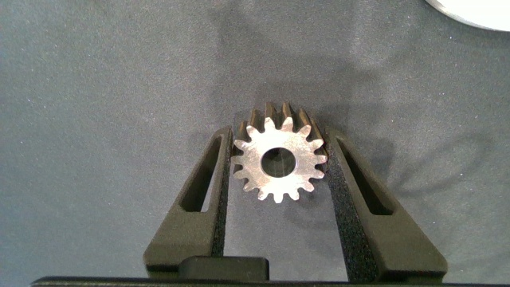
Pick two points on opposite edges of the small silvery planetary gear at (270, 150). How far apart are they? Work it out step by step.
Real size ≈ 4.2 cm
Opposite edges: (234, 144), (325, 161)
Size in pixels = √((325 − 234)² + (161 − 144)²) = 93 px
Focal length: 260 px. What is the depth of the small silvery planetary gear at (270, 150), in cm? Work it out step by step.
Depth = focal length × real size ÷ size in pixels = 260 × 4.2 ÷ 93 = 11.7 cm
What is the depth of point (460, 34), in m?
0.111
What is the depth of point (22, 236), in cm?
17.1
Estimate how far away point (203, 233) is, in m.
0.070
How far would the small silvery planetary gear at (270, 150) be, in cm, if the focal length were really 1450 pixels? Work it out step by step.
Depth = focal length × real size ÷ size in pixels = 1450 × 4.2 ÷ 93 = 65.5 cm
